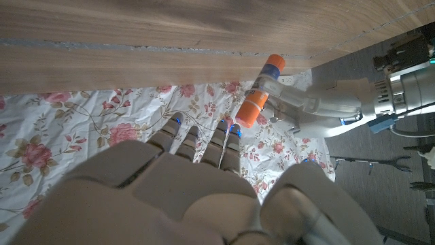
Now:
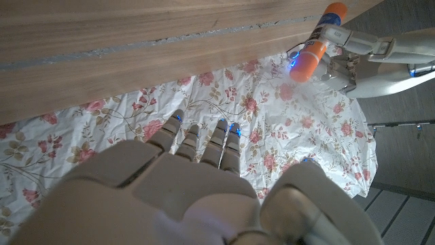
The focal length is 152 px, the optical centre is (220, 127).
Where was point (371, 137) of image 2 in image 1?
[331, 169]
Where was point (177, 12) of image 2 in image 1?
[159, 26]
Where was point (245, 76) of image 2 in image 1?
[225, 95]
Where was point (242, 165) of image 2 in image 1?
hidden
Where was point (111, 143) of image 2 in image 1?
[69, 141]
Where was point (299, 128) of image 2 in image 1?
[270, 152]
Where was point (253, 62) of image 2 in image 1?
[235, 84]
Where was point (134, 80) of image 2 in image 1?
[108, 79]
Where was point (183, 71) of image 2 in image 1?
[164, 79]
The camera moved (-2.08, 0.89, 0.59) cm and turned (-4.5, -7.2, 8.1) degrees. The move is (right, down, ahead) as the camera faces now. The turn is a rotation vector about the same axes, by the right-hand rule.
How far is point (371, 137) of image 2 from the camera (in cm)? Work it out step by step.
Same point in image 1: (331, 169)
Lens distortion: small
Without the rotation = (331, 169) rotated by (4.5, 7.2, -8.1) degrees = (366, 141)
Shift in x = 366 - 371 = -5 px, too small to triangulate
Depth by eye ≈ 86.3 cm
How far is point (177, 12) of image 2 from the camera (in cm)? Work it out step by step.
Same point in image 1: (159, 26)
Lens distortion: small, but non-square pixels can throw off triangulation
Depth by eye ≈ 22.7 cm
